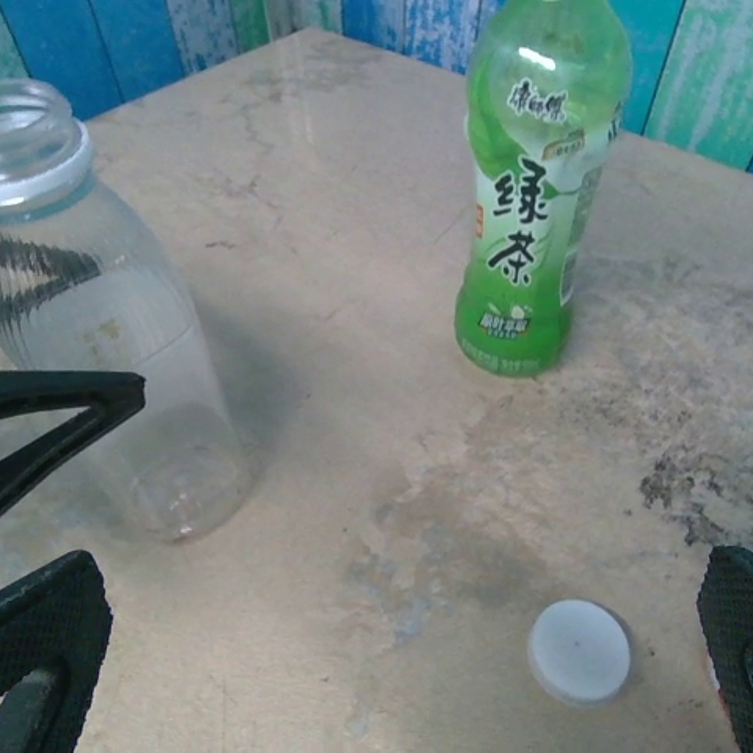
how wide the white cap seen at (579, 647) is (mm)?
40
